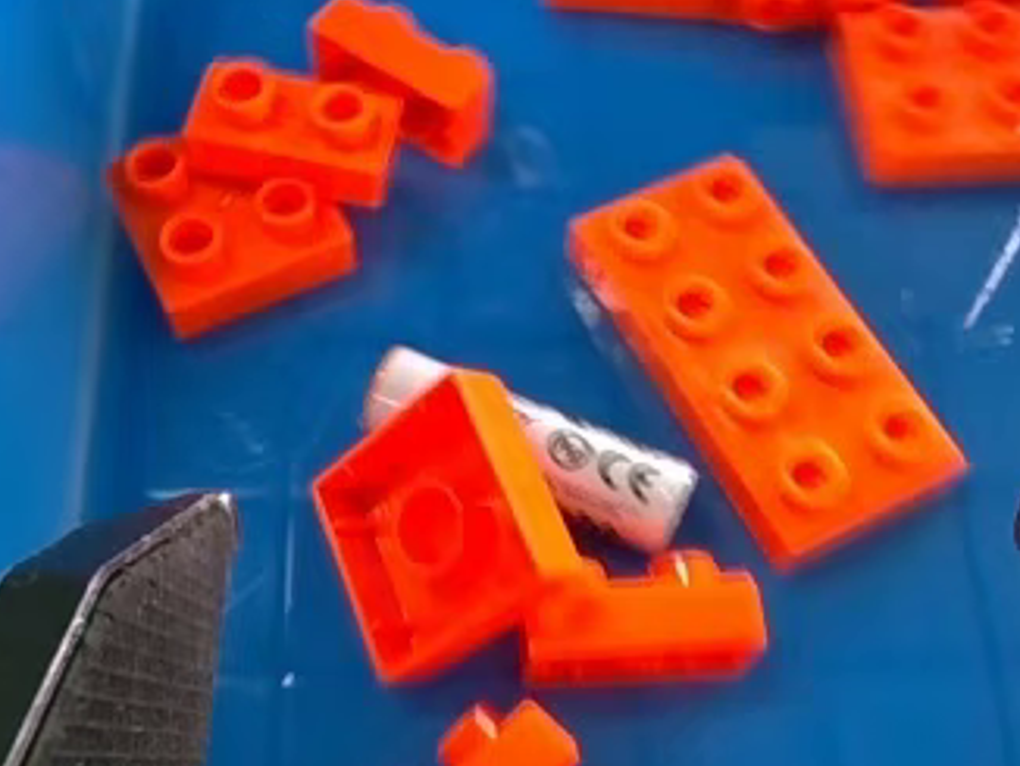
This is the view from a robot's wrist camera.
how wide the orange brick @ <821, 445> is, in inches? 1.3 in
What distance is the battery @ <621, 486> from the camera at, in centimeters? 17.0 cm
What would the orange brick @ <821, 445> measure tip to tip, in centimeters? 6.3 cm
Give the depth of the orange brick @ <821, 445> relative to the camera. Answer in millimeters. 174 mm
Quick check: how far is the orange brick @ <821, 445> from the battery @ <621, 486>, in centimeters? 3.0 cm
